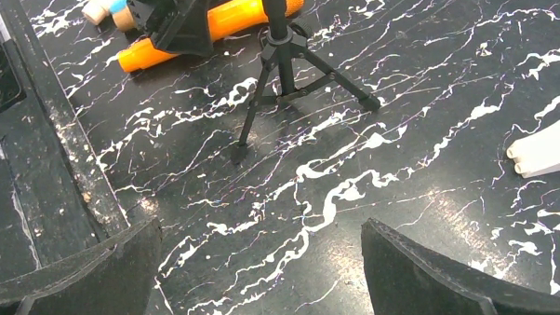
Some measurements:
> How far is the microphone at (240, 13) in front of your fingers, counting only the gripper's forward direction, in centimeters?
34 cm.
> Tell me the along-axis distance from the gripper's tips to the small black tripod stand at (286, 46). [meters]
0.21 m.
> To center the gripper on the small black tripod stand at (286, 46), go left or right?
Right.
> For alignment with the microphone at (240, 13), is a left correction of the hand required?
Yes.
